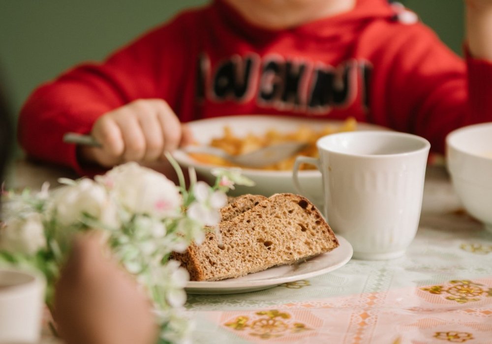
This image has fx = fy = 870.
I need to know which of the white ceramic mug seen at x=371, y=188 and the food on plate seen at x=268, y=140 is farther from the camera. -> The food on plate.
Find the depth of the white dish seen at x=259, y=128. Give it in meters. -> It's 0.857 m away.
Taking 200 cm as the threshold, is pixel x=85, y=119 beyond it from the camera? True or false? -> False.
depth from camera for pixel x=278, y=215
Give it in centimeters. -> Roughly 57.8 cm from the viewpoint.
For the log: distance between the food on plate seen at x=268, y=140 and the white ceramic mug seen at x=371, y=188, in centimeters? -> Roughly 21.6 cm in a straight line.
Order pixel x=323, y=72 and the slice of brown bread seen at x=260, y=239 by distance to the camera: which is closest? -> That would be the slice of brown bread seen at x=260, y=239.
